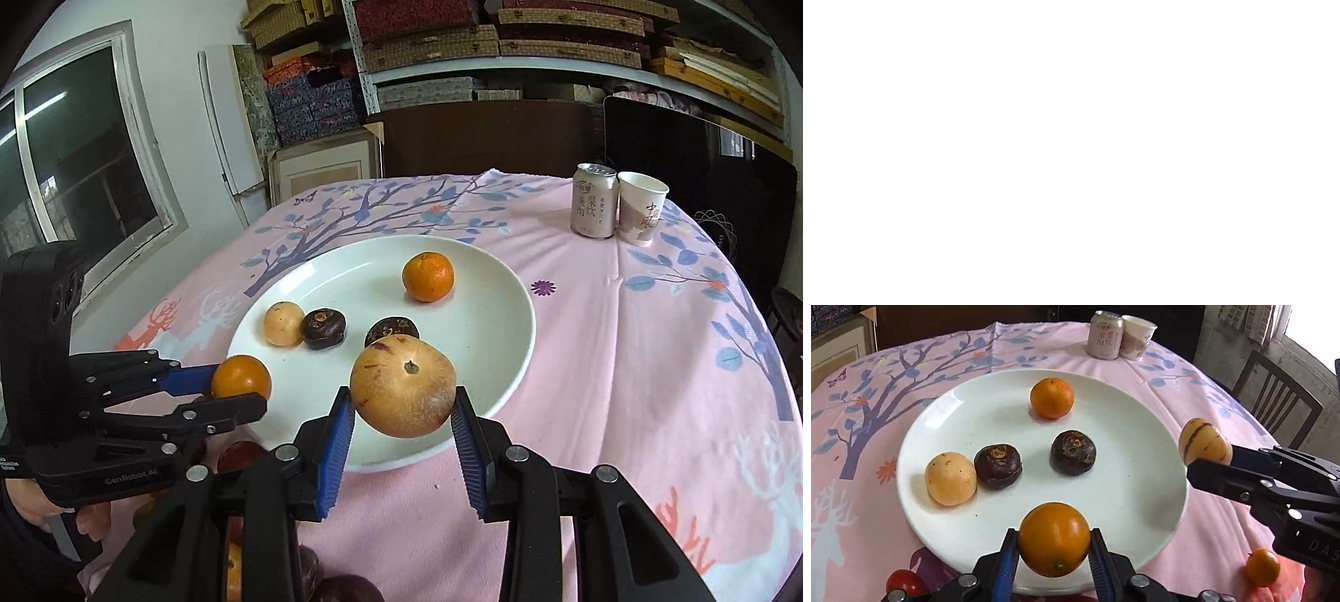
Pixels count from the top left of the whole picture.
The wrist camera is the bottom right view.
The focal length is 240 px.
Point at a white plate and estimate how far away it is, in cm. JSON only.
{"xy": [1134, 470], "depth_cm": 22.3}
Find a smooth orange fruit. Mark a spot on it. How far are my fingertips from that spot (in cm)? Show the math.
Where the fingertips would meet: pixel (1052, 539), depth ~ 13.1 cm
Smooth orange fruit: pixel (1053, 538), depth ~ 10.0 cm
Ahead = object depth - fingertip depth = 10.0 - 13.1 = -3.1 cm
Right of the fingertips ~ 0.1 cm
Down from the fingertips ~ -0.8 cm
Total distance = sqrt(ahead**2 + right**2 + down**2) = sqrt((-3.1)**2 + 0.1**2 + (-0.8)**2) = 3.2 cm
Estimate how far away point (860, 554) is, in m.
0.146
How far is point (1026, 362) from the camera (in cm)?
37.3
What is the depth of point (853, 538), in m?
0.153
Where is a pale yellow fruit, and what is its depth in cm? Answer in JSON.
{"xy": [950, 478], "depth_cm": 16.3}
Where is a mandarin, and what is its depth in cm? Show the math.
Position in the image: (1051, 398)
Edge pixels: (1029, 398), (1074, 398)
Size in the image = 1074 - 1029 = 45 px
Actual size ~ 4.7 cm
Depth = focal length * actual size / size in the image = 240 * 4.7 / 45 = 25.1 cm
